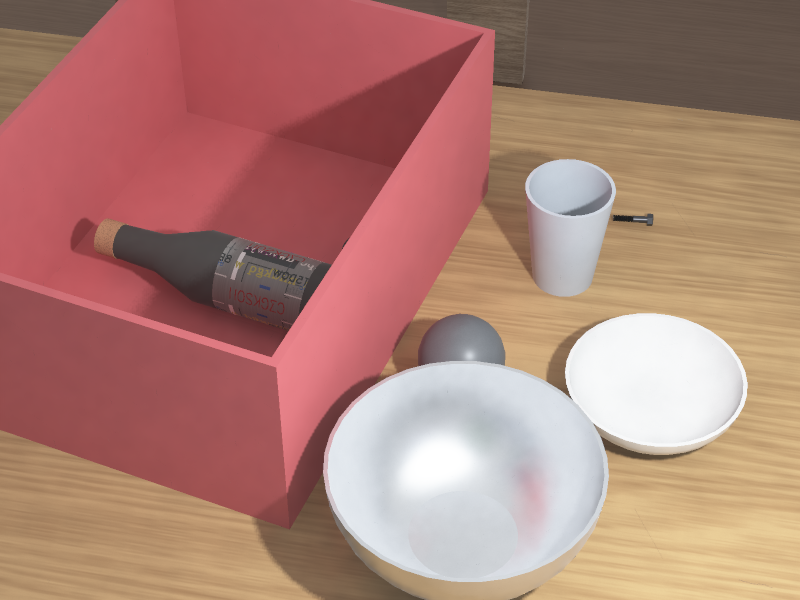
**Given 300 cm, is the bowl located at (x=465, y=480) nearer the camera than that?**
yes

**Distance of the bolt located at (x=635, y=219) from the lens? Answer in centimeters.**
around 141 cm

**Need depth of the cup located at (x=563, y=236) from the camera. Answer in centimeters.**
around 129 cm

